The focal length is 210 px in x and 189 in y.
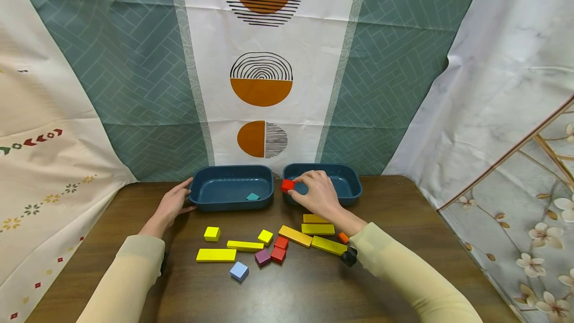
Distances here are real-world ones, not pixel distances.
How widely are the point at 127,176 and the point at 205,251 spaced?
0.375 metres

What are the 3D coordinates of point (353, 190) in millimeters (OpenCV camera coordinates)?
(213, 106, 704)

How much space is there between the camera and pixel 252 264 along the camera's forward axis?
1.681 ft

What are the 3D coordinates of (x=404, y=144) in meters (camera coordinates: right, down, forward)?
(0.379, -0.066, 0.697)

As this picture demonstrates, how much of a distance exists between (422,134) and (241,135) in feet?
1.897

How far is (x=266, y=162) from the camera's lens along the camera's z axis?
27.86 inches

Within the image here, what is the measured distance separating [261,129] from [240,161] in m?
0.153

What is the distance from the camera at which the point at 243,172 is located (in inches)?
29.23

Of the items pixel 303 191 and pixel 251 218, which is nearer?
pixel 303 191

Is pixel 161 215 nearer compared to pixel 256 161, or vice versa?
pixel 161 215

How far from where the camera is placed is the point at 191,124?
56.9cm

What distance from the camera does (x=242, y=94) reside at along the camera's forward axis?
21.31 inches

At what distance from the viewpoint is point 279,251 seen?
51.6 centimetres

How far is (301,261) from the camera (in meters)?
0.524

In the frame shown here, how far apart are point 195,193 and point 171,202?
143 mm

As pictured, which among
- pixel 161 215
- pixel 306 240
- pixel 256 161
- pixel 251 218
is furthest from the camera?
pixel 256 161

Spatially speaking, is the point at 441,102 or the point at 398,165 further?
the point at 398,165

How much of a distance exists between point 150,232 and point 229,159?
1.025ft

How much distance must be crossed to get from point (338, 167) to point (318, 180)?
0.798ft

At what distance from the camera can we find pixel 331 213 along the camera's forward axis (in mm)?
456

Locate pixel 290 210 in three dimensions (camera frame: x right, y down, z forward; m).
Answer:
(0.002, 0.162, 0.642)

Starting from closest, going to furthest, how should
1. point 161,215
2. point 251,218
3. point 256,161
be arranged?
1. point 161,215
2. point 251,218
3. point 256,161

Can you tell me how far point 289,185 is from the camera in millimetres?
546
